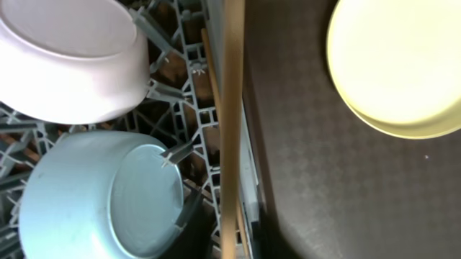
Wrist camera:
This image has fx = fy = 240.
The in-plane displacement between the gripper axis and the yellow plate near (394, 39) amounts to 175mm to the right and 49mm up.
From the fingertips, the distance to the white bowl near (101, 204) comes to 85mm.
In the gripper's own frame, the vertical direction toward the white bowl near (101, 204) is down.
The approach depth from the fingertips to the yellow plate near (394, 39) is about 197mm.
